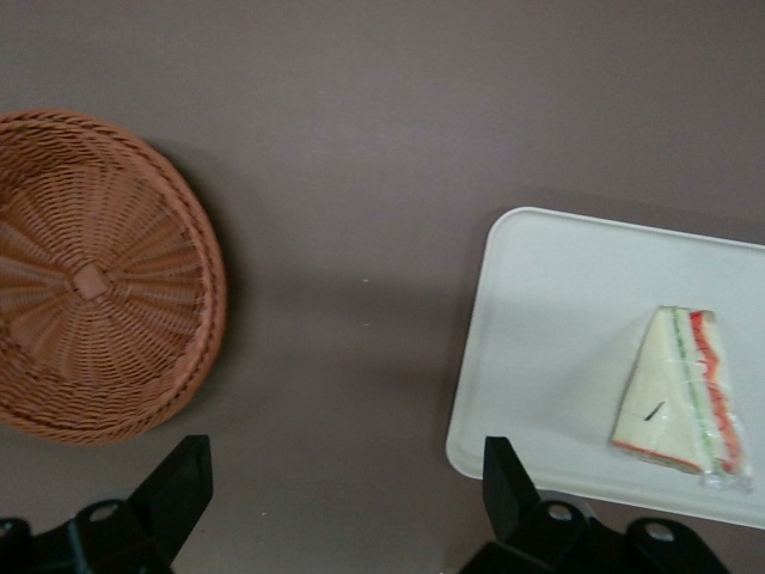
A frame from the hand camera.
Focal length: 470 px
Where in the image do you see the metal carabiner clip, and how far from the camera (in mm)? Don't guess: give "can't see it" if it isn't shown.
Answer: can't see it
